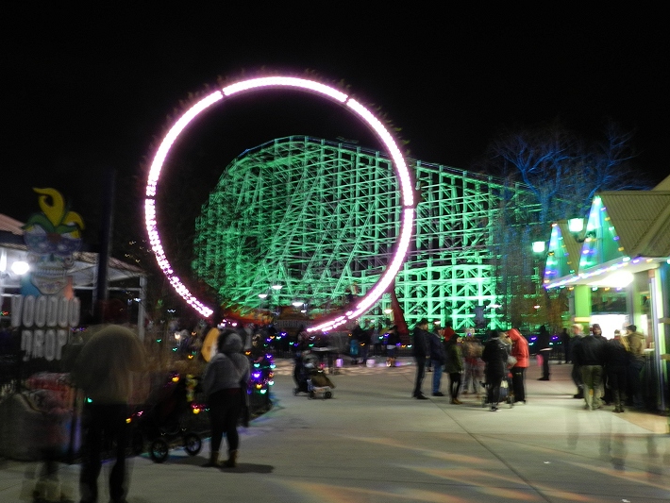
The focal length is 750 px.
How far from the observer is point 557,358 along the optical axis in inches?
1260

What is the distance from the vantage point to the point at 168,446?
846 cm

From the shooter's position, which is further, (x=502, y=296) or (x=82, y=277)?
(x=502, y=296)

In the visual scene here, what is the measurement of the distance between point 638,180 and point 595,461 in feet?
94.2

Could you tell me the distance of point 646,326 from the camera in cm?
1529

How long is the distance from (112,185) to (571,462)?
6.19 meters

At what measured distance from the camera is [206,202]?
2429 cm

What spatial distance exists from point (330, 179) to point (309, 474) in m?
45.8

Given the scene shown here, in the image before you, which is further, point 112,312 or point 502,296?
point 502,296

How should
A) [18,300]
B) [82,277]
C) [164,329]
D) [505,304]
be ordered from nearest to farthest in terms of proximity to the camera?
[18,300], [164,329], [82,277], [505,304]

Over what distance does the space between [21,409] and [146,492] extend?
2028 mm

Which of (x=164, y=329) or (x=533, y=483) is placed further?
(x=164, y=329)

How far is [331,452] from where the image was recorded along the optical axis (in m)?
8.97

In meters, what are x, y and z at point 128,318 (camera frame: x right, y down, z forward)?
(-1.89, 0.61, 6.96)

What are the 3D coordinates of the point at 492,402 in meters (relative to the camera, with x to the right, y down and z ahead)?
(2.90, 2.79, 14.00)

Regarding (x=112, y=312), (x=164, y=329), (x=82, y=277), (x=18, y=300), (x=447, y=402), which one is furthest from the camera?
(x=82, y=277)

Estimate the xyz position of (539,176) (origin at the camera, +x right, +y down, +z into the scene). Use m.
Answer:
(9.93, -3.67, 36.43)

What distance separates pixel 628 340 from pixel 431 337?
4.42 meters

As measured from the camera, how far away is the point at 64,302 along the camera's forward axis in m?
8.89

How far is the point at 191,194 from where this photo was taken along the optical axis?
24.3 metres

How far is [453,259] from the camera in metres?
54.2

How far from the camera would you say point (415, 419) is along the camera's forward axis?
12275 millimetres

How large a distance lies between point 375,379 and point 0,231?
12.7 meters
